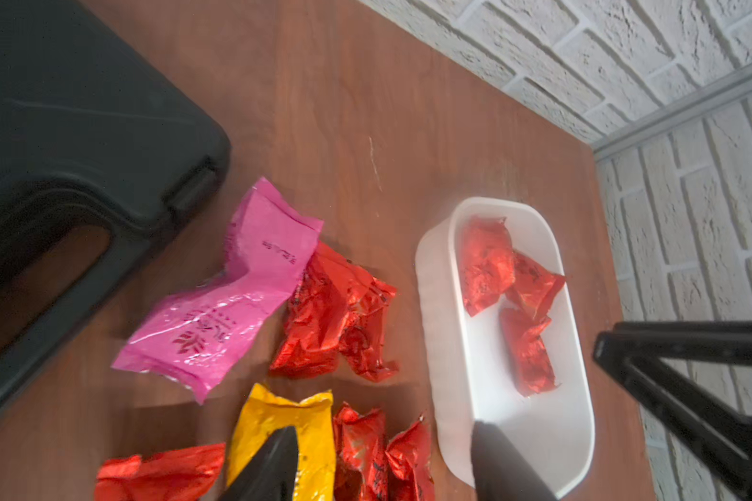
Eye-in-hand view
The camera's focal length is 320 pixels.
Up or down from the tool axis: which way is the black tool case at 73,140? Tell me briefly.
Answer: Move up.
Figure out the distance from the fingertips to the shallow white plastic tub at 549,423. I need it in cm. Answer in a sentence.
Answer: From the fingertips, the distance to the shallow white plastic tub at 549,423 comes to 32.8 centimetres.
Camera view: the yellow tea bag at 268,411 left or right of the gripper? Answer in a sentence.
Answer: To line up with the yellow tea bag at 268,411, the gripper must shift left.
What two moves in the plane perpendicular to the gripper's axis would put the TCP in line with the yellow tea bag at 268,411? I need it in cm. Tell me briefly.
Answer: Shift 7.5 centimetres left and 8.7 centimetres down.
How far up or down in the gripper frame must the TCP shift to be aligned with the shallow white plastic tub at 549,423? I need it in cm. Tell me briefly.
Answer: You'd move 22.1 centimetres down.
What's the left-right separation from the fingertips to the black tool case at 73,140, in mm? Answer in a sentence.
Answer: The left/right gap between the gripper fingers and the black tool case at 73,140 measures 144 millimetres left.
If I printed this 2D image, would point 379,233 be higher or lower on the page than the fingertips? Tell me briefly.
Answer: In the 2D image, point 379,233 appears higher than the fingertips.
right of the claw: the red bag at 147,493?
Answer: No
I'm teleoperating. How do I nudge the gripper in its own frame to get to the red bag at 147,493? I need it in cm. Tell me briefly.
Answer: Go 11.6 centimetres left, 7.8 centimetres down and 2.7 centimetres forward.
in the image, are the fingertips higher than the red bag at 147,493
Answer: Yes.
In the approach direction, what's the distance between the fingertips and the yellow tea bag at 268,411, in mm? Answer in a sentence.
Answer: Only counting the approach direction, the yellow tea bag at 268,411 is forward of the fingertip plane by 77 millimetres.
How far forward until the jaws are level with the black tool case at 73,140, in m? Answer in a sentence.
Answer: The forward distance from the fingertips along the approach axis to the black tool case at 73,140 is 0.091 metres.
